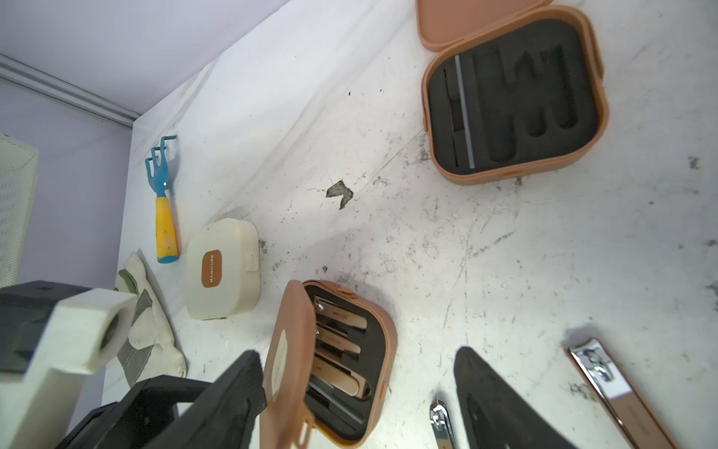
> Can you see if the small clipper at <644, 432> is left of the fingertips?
no
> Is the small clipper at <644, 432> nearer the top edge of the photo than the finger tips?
No.
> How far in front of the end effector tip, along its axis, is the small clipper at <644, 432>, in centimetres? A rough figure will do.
The small clipper at <644, 432> is 1 cm ahead.
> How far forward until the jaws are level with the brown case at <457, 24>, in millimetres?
I'd say 197 mm.
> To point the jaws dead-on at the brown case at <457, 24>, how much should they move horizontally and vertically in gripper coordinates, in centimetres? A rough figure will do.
Shift 8 cm to the right and 13 cm up.
